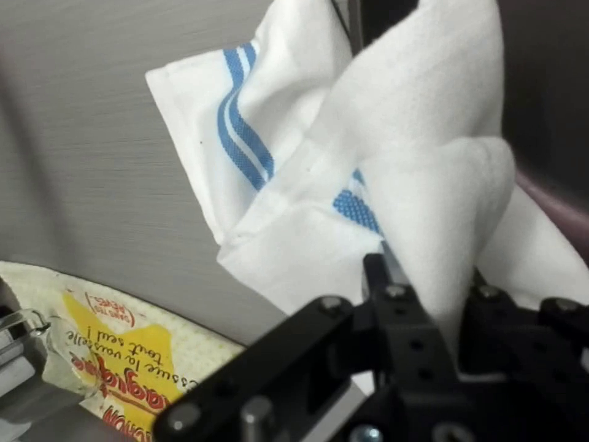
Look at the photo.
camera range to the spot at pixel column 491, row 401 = 8.7 centimetres
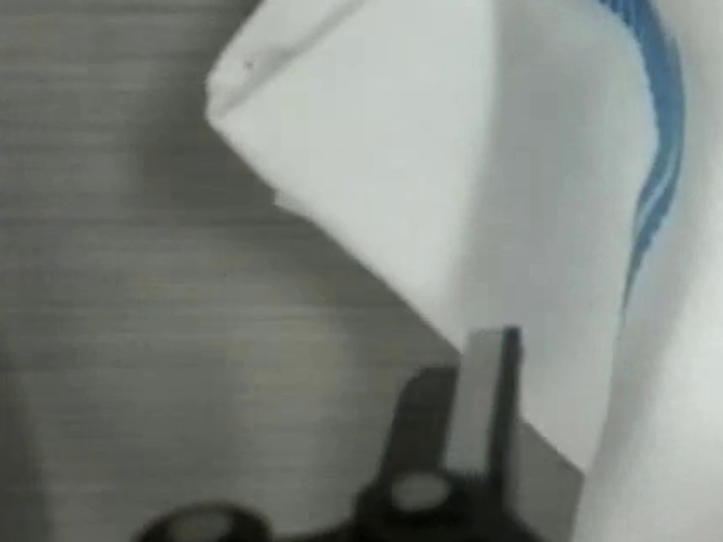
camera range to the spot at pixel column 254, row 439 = 25.8 centimetres
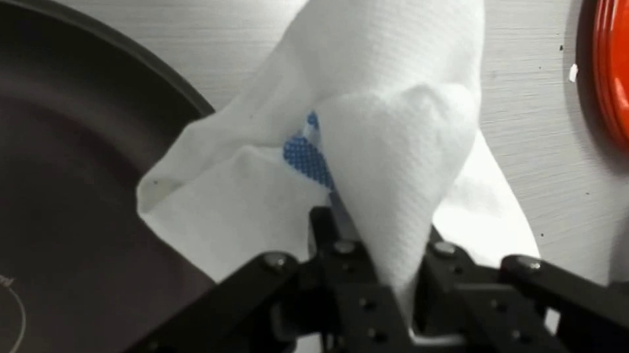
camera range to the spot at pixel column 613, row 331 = 10.7 centimetres
